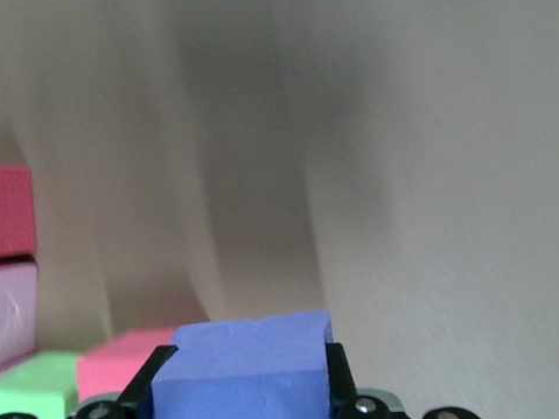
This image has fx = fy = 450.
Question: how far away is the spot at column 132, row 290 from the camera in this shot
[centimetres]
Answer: approximately 30.7 cm

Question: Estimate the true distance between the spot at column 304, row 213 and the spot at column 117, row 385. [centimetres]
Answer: approximately 14.3 cm

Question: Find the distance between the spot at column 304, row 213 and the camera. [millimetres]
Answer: approximately 283 mm

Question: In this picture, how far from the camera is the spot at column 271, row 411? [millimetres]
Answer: approximately 122 mm

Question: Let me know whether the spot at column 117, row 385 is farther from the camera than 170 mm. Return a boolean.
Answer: true

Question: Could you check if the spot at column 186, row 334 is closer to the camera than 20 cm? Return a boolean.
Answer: true

